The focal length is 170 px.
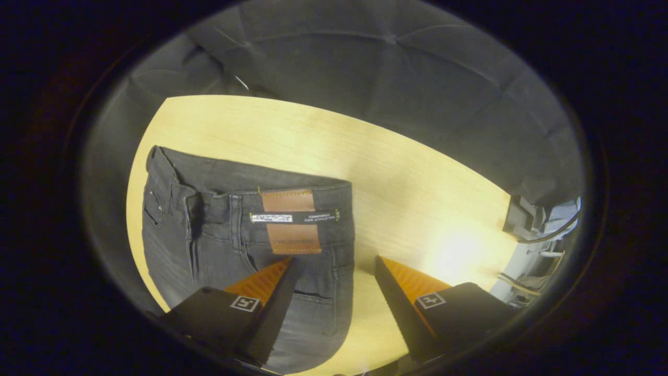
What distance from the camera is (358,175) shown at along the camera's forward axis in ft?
0.465

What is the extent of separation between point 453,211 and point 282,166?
0.578 feet

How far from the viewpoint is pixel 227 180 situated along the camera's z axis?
0.136m

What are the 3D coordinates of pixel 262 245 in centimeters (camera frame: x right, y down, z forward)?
(-6.5, 5.5, 13.5)

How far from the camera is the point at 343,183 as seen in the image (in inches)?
5.40

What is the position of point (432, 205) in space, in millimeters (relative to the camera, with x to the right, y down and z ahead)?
(95, 15, 143)

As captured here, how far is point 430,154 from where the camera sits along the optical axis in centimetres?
14.2

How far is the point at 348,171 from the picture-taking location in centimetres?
14.2

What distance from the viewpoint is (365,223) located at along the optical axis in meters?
0.142

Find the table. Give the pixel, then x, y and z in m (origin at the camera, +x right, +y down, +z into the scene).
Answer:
(417,209), at (0.078, 0.018, 0.143)

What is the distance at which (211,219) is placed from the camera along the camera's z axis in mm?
133

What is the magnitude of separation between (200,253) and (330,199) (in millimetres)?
165

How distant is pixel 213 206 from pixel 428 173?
21.1 centimetres

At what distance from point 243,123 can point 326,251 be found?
16.4cm

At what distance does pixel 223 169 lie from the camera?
13.6 centimetres
